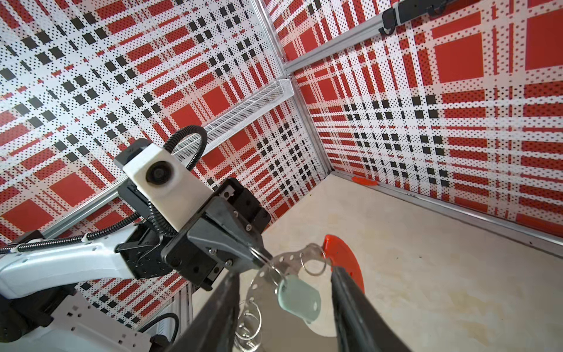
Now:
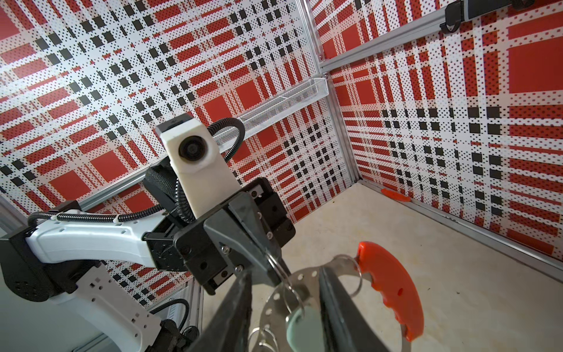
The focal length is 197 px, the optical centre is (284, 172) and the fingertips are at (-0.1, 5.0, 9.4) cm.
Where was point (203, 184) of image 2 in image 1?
[176, 201]
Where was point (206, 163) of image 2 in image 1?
[175, 183]
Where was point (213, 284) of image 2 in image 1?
[208, 281]
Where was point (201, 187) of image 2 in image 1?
[174, 203]
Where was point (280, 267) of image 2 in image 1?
[262, 256]
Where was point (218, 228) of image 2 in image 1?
[202, 236]
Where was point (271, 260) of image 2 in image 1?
[254, 252]
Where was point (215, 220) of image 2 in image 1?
[197, 230]
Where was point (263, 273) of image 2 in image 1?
[249, 261]
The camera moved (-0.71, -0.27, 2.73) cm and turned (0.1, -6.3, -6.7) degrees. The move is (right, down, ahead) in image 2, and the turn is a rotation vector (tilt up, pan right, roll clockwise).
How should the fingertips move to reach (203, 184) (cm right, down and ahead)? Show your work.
In image 1: (176, 201)
Lens distortion: small
With the camera's turn undone = (176, 201) rotated by (-0.1, 6.3, 6.7) degrees = (200, 189)
Shift in y = 189 - 184 = 5 px, too small to triangulate
Depth by eye ≈ 17.7 cm
Right of the camera = (x - centre x) · depth / focal length = (203 - 284) · 17.7 / 197 = -7.3 cm
Down from the camera = (y - centre y) · depth / focal length = (184 - 172) · 17.7 / 197 = 1.1 cm
From the fingertips = (right, down, depth) - fingertips = (-7.3, 1.1, 17.7) - (-0.1, 5.0, 9.4) = (-7.2, -3.9, 8.3) cm
Between the fingers? no
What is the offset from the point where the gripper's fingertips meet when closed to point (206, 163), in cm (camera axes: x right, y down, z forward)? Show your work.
In image 1: (175, 183)
Lens distortion: small
With the camera's turn undone = (175, 183) rotated by (-0.1, 6.3, 6.7) degrees = (201, 172)
Shift in y = 172 - 163 = 9 px, too small to triangulate
Depth by eye ≈ 16.3 cm
Right of the camera = (x - centre x) · depth / focal length = (206 - 284) · 16.3 / 197 = -6.5 cm
Down from the camera = (y - centre y) · depth / focal length = (163 - 172) · 16.3 / 197 = -0.7 cm
From the fingertips = (right, down, depth) - fingertips = (-6.5, -0.7, 16.3) - (-0.1, 5.0, 9.4) = (-6.4, -5.7, 6.9) cm
Between the fingers? no
